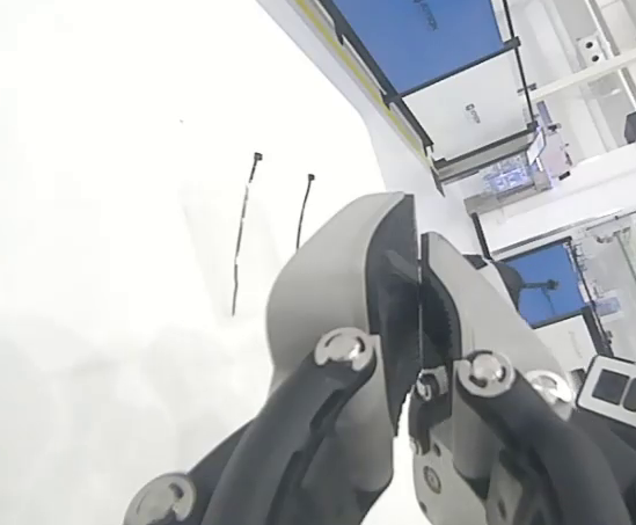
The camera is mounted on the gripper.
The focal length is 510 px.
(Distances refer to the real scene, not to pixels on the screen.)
Input: Judging from the image, how far is the spot at pixel (501, 162) from the spot at pixel (593, 197)? Tell me briefly.
Output: Somewhere around 2.2 ft.
Input: Which is further into the scene, the spot at pixel (366, 63) or the spot at pixel (593, 197)? Answer in a sentence.
Output: The spot at pixel (593, 197) sits farther back.
Input: Estimate the depth separation of the spot at pixel (431, 175) relative to the spot at pixel (370, 221). Tell me briefly.
Output: Close to 10.0 ft.
Input: Which has the larger distance to the camera, the spot at pixel (618, 523) or the spot at pixel (501, 162)? Answer in a sentence.
Output: That would be the spot at pixel (501, 162).
Input: Give an estimate of the distance between the spot at pixel (431, 175) and the spot at pixel (370, 221). Tell me briefly.
Output: Just about 10.5 ft.
Input: I want to know how far the spot at pixel (51, 119) is from the camera. Tell me briefly.
Output: Depth: 0.8 ft.
Input: distance the spot at pixel (618, 523) and the spot at pixel (366, 63)
Tell me briefly.
Output: Approximately 8.0 ft.
